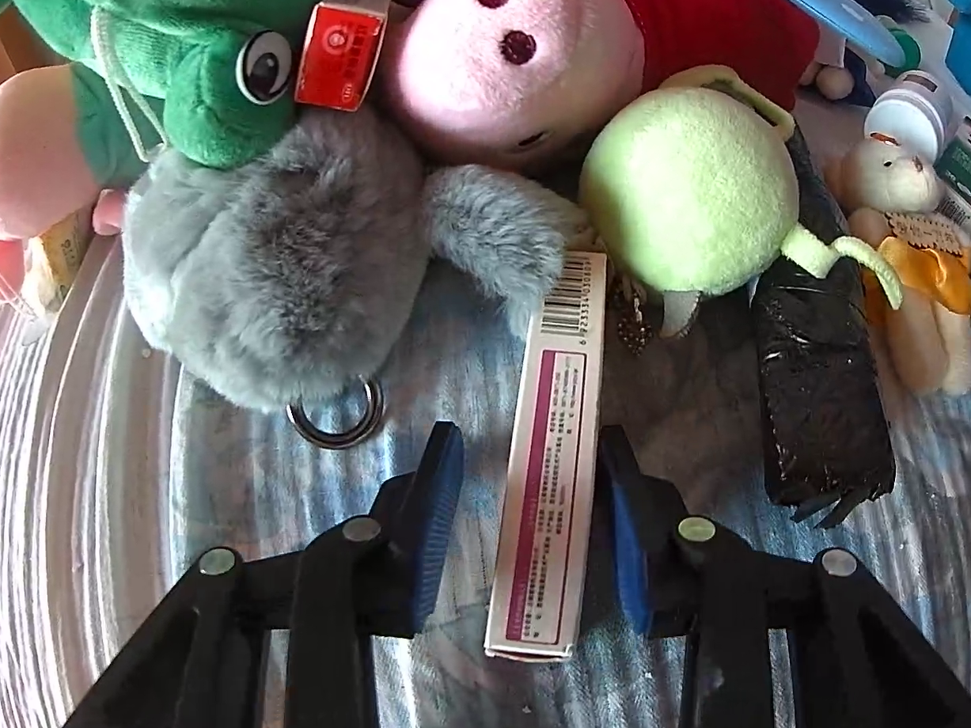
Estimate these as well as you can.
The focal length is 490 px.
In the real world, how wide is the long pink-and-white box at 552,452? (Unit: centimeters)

About 1.8 centimeters, judging by the image.

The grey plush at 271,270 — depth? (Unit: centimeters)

Close to 9.4 centimeters.

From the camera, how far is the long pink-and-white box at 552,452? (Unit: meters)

Depth: 0.101 meters.

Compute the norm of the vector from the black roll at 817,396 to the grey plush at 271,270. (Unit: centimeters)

approx 12.5 centimeters

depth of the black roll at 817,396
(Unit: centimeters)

The depth is 9.7 centimeters.

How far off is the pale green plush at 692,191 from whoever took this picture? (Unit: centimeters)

It's 10.6 centimeters away.

